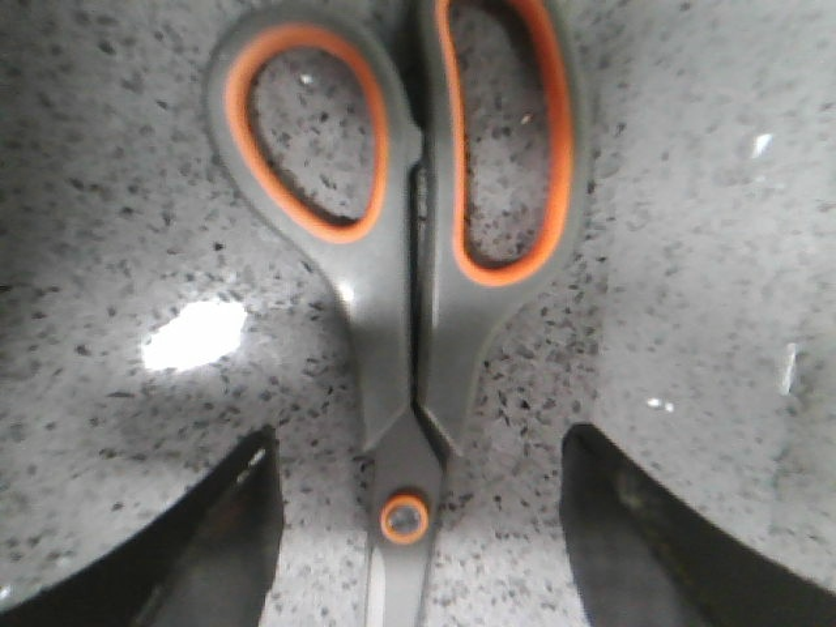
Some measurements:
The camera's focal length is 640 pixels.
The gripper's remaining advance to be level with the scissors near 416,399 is 2.5cm.
